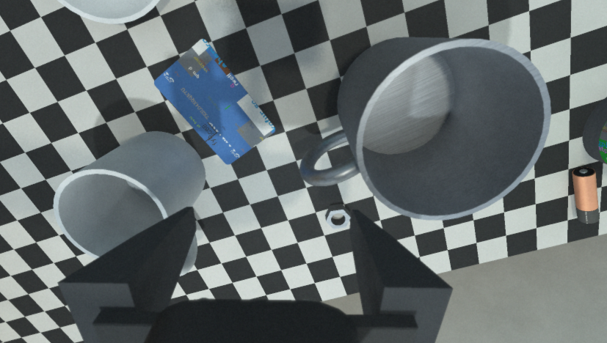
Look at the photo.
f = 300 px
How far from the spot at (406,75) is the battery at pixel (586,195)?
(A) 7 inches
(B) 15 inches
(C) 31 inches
A
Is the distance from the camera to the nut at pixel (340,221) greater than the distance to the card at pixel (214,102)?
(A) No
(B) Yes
B
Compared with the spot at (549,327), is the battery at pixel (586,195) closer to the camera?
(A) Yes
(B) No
A
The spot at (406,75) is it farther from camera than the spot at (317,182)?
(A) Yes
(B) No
A
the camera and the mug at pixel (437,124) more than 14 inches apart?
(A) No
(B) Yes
A
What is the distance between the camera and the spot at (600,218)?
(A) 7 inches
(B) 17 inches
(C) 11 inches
C
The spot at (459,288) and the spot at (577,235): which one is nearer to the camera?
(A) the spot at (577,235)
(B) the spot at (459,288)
A
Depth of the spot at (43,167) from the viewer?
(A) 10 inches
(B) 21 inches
A
